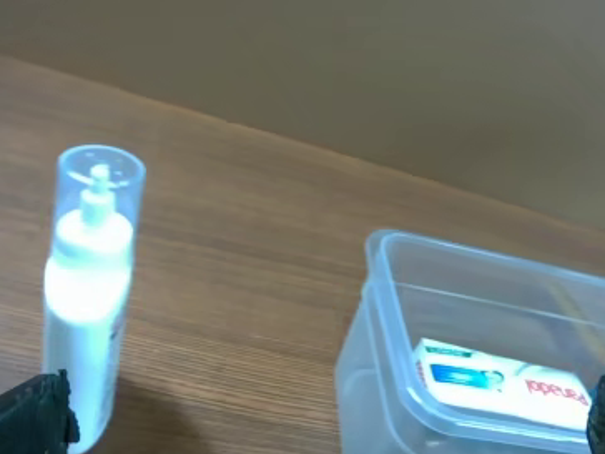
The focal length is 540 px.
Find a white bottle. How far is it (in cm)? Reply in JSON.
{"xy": [102, 170], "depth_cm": 19.1}
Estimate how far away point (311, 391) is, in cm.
31.7
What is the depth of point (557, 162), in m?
0.637
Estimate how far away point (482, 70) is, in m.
0.575
